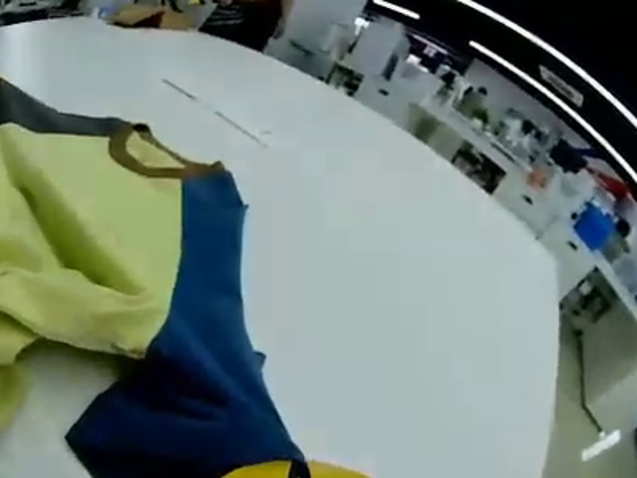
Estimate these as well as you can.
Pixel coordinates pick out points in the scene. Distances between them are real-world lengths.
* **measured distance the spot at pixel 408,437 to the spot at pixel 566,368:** 105.4 inches.
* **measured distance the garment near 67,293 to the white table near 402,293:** 9.9 inches.
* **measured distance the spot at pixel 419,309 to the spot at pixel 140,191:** 9.5 inches.
